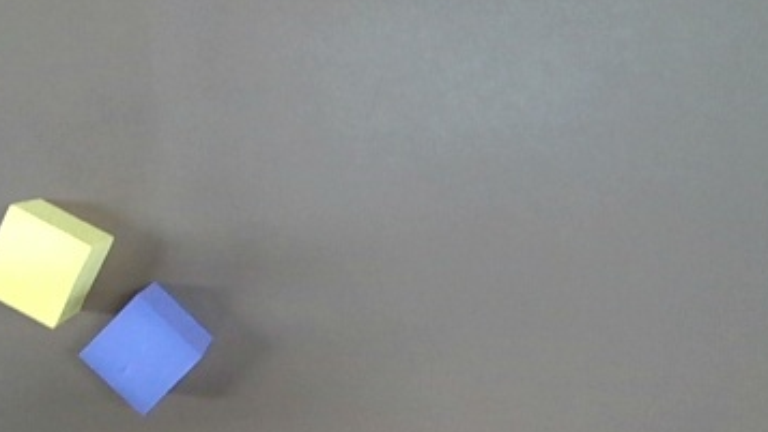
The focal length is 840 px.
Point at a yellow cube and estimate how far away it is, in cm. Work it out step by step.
Position in the image: (44, 261)
Edge pixels: (18, 311), (67, 213)
Size in pixels = √((67 − 18)² + (311 − 213)²) = 110 px
Physical size ≈ 7.4 cm
Distance = focal length × physical size ÷ size in pixels = 840 × 7.4 ÷ 110 = 56.5 cm
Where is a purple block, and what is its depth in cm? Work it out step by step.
Position in the image: (153, 342)
Edge pixels: (111, 385), (185, 310)
Size in pixels = √((185 − 111)² + (385 − 310)²) = 105 px
Physical size ≈ 7.3 cm
Distance = focal length × physical size ÷ size in pixels = 840 × 7.3 ÷ 105 = 58.4 cm
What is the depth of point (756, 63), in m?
0.573
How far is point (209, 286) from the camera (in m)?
0.609
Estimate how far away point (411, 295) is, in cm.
60.8
